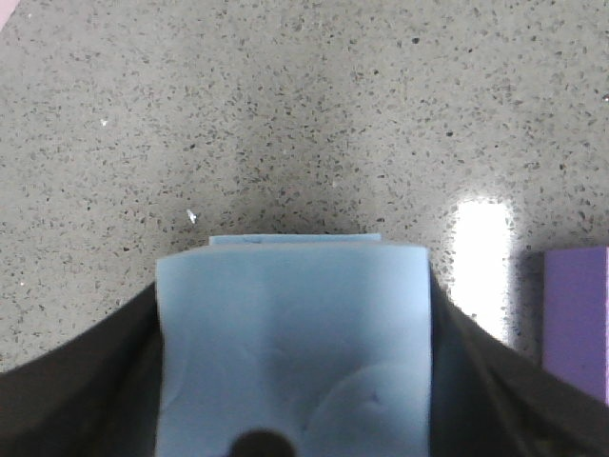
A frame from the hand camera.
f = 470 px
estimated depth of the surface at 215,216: 22.7 centimetres
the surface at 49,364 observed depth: 7.3 centimetres
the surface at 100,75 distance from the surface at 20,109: 4.8 centimetres
